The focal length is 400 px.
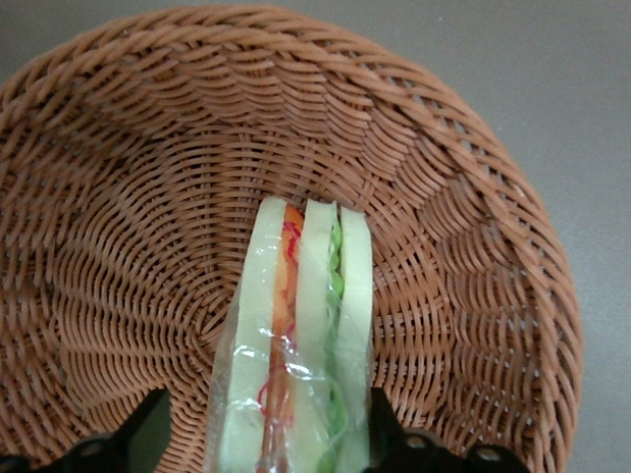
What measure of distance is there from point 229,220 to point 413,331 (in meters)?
0.106

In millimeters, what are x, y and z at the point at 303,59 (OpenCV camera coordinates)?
(-5, -66, 149)

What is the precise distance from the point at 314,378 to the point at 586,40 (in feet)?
0.647

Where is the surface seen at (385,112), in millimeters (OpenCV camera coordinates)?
(26, -47, 149)

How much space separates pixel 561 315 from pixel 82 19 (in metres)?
0.267

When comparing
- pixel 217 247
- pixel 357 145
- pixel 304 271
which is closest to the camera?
pixel 304 271

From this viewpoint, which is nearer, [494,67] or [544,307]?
[544,307]

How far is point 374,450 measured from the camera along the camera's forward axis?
0.413 ft

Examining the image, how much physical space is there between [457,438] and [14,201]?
240 millimetres

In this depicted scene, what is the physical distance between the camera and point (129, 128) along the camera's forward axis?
18.9 cm

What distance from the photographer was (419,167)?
0.534 feet

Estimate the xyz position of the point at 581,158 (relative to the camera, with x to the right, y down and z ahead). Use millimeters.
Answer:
(130, -38, 191)

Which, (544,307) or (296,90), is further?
(296,90)

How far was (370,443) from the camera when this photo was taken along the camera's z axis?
131mm

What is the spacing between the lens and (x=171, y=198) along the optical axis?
0.655 ft

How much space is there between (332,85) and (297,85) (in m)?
0.015

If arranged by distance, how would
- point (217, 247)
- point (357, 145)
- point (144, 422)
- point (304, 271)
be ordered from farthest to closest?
point (217, 247) > point (357, 145) > point (304, 271) > point (144, 422)

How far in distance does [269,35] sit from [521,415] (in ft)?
0.583

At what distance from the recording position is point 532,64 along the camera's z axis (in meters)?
0.189

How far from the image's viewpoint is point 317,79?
153 millimetres

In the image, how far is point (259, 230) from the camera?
159mm

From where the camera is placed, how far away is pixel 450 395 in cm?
19.6
